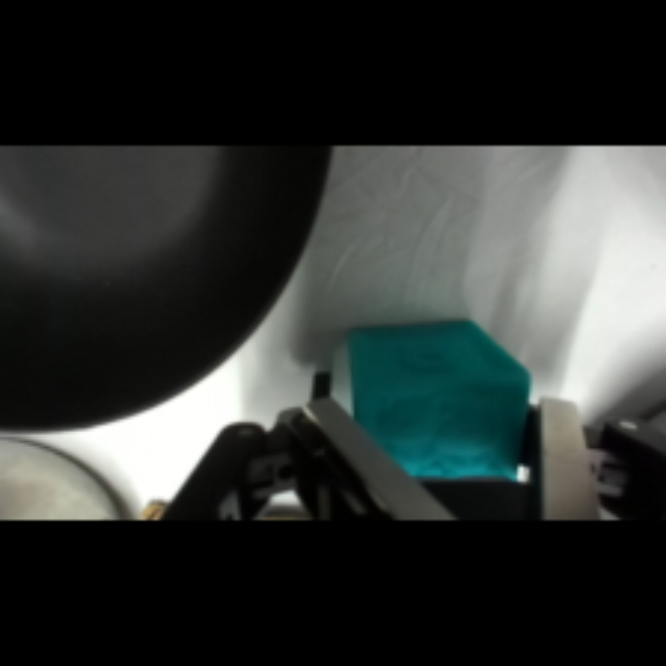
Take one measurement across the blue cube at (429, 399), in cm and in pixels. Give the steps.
True size ≈ 5.3 cm
Edges: (352, 399), (527, 399)
Apparent size = 527 - 352 = 175 px
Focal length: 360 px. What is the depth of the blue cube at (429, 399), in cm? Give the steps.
Distance = focal length · true size / apparent size = 360 · 5.3 / 175 = 10.9 cm
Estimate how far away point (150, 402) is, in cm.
9.5
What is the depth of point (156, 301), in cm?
13.6
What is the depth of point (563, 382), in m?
0.165
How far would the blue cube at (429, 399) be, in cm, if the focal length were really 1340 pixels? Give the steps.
Distance = focal length · true size / apparent size = 1340 · 5.3 / 175 = 40.6 cm
